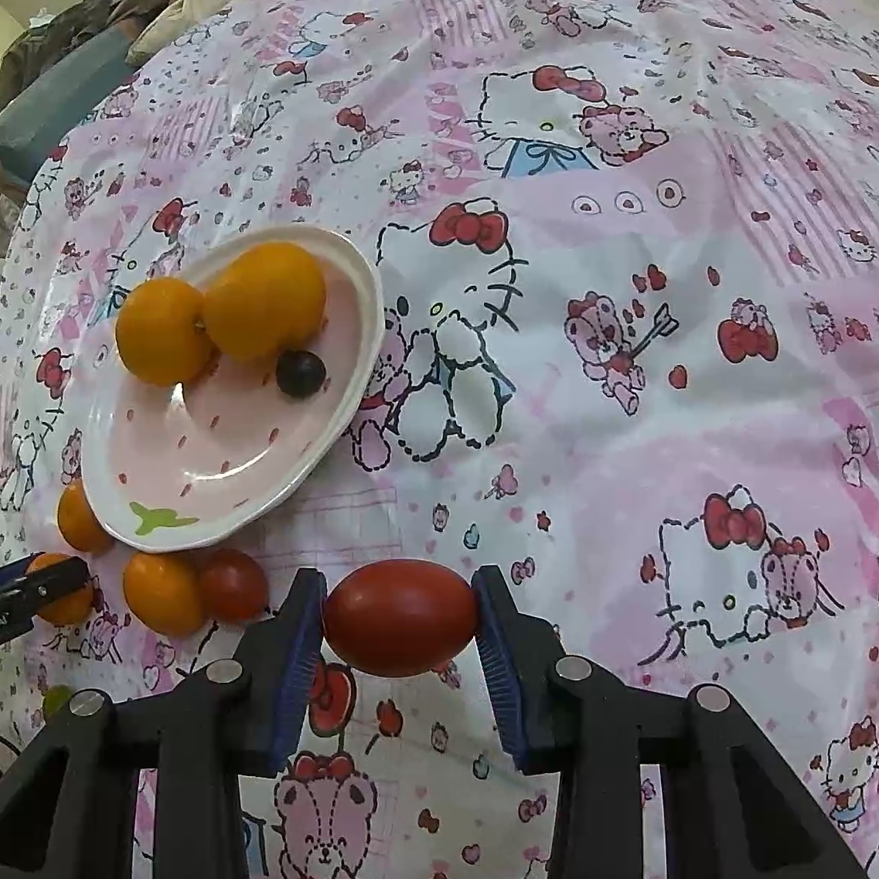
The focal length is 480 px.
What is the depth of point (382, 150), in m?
0.266
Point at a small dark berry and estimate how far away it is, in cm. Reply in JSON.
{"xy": [300, 372], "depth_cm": 22.1}
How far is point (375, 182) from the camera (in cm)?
25.4
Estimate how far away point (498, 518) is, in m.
0.165
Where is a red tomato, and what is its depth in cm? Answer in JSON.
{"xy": [400, 617], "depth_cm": 10.4}
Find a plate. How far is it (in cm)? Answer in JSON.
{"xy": [341, 418], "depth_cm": 18.5}
